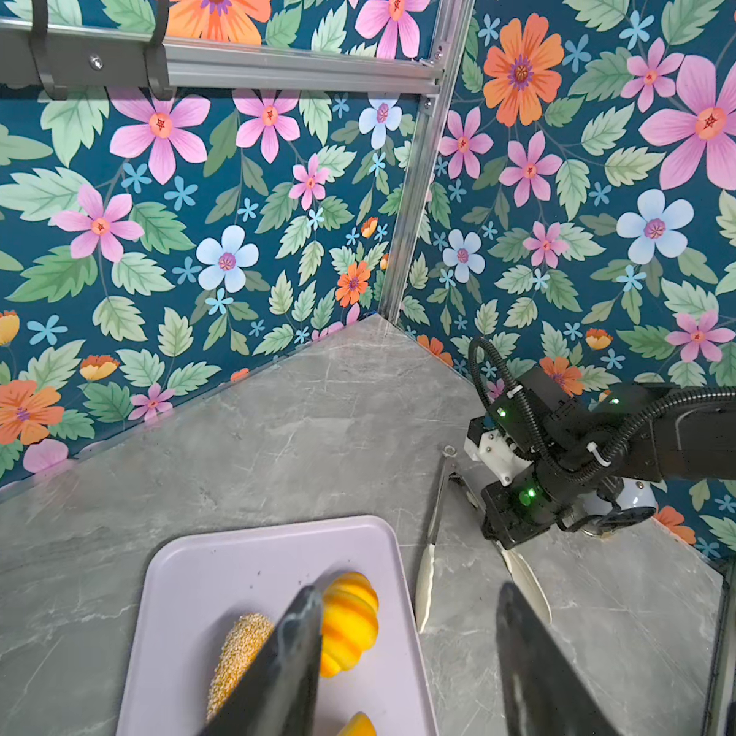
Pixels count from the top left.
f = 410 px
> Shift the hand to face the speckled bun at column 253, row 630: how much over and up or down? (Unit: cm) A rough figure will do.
I'd say 14 centimeters to the left and 28 centimeters down.
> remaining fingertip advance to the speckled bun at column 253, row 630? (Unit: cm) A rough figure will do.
18 centimeters.
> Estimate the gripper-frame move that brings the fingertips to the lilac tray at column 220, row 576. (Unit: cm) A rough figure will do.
Measured from the fingertips in the gripper's own frame, the lilac tray at column 220, row 576 lies 20 centimeters to the left, 29 centimeters down and 24 centimeters forward.
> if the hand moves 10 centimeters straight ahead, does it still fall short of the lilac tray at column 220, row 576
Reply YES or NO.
YES
